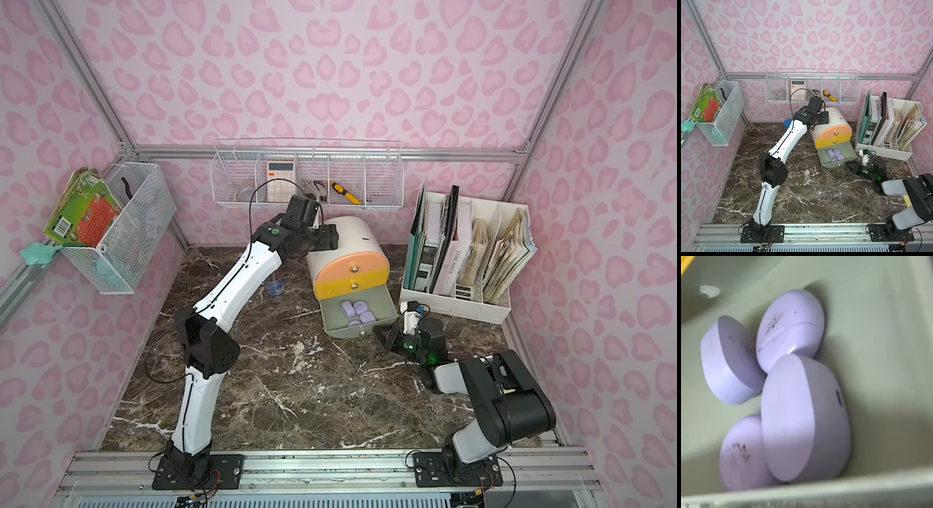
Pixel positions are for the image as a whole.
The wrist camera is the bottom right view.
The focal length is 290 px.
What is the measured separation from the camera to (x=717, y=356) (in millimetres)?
160

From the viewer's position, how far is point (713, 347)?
0.534ft

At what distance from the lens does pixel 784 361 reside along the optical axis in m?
0.15

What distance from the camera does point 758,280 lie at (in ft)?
0.69

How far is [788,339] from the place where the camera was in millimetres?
157

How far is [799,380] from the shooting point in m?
0.14

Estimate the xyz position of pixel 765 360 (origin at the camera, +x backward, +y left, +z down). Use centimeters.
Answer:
(-16.3, 2.4, -1.1)

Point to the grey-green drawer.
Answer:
(902, 330)

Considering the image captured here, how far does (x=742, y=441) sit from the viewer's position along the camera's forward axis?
0.16 metres

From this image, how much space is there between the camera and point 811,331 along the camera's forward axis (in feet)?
0.51
